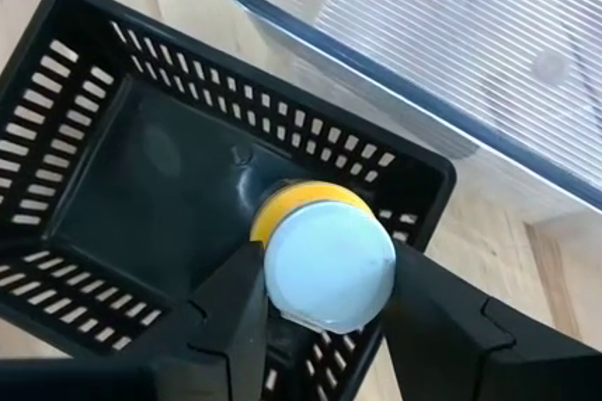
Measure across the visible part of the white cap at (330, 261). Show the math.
True size ≈ 2.6 cm
Opposite edges: (320, 330), (339, 203)
Size in the image = √((339 - 320)² + (330 - 203)²) = 128 px
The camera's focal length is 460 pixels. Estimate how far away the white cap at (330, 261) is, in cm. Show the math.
Distance = focal length · true size / size in the image = 460 · 2.6 / 128 = 9.3 cm
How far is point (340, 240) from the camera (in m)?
0.092
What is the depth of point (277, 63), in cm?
20.8
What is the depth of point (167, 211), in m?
0.204
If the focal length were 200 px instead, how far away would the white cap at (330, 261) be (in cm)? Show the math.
Distance = focal length · true size / size in the image = 200 · 2.6 / 128 = 4.1 cm
